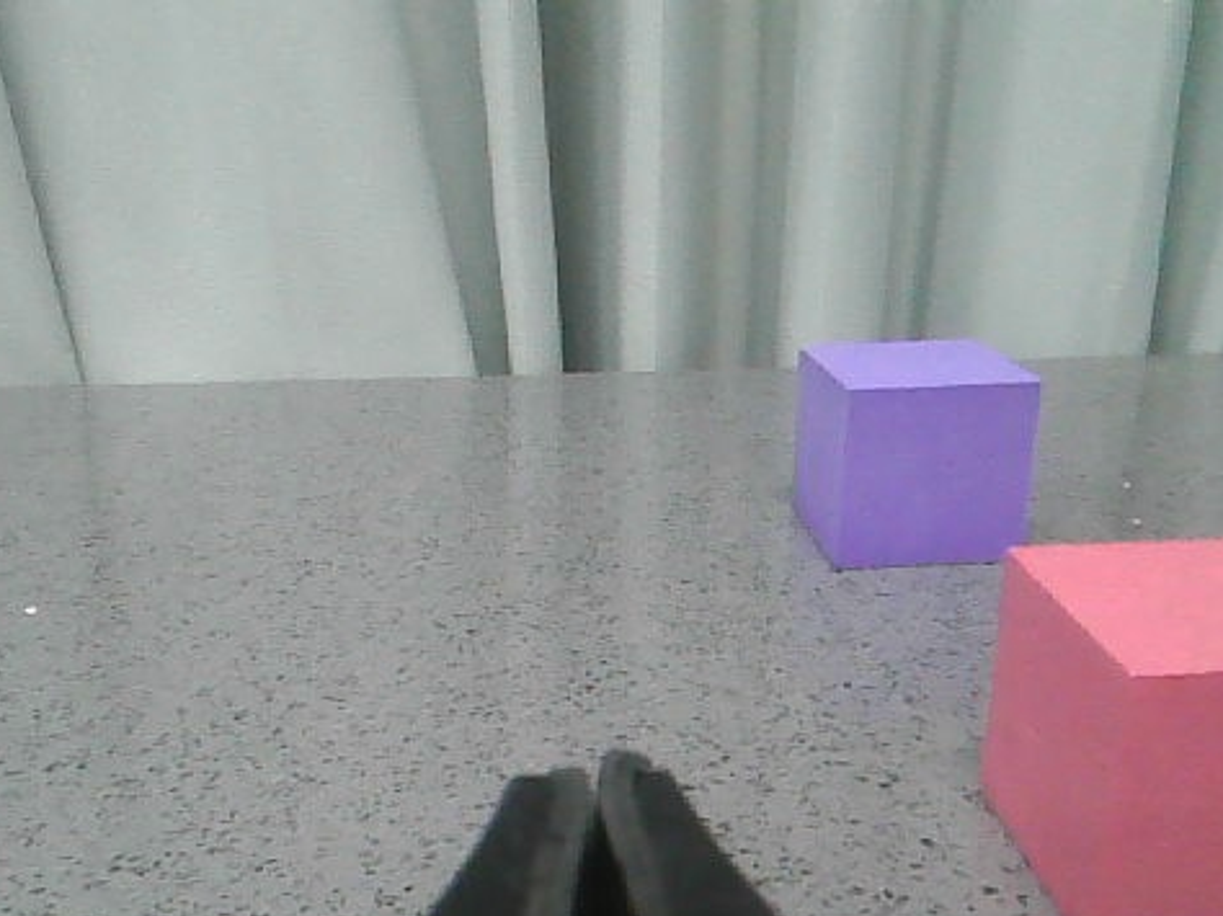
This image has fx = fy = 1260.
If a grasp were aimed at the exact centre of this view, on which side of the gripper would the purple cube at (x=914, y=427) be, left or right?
right
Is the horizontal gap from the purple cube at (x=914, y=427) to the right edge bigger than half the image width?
no
